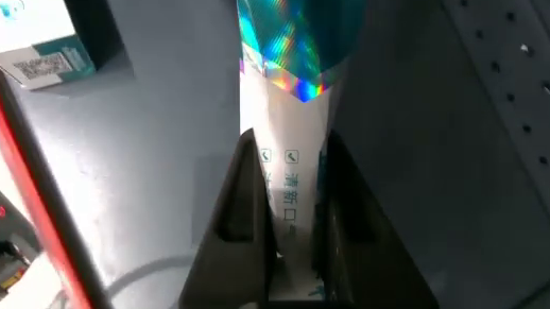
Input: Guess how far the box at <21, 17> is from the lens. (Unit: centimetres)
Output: 14.4 centimetres
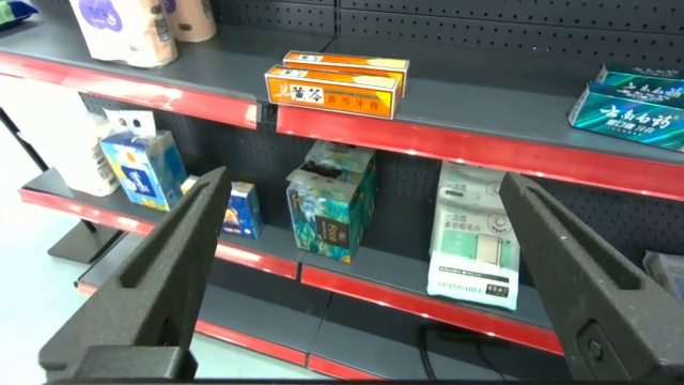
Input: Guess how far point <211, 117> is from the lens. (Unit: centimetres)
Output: 53.3 centimetres
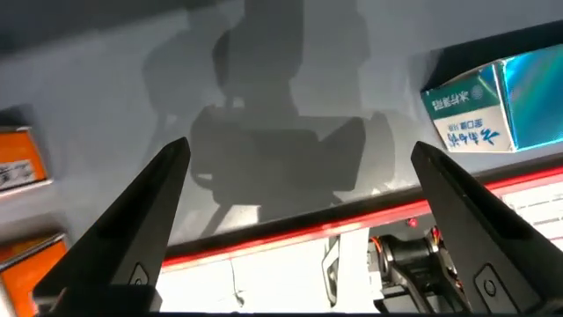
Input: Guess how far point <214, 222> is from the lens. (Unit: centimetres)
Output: 17.7 centimetres
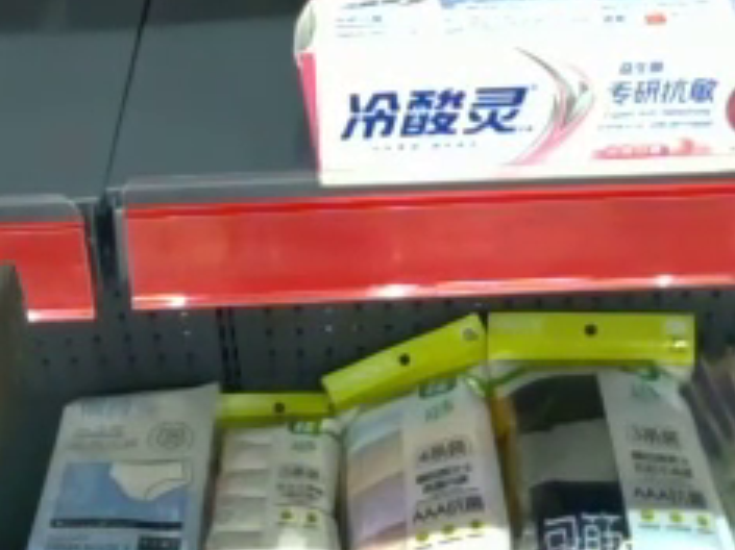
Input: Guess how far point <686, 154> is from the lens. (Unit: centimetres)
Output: 37.4 centimetres
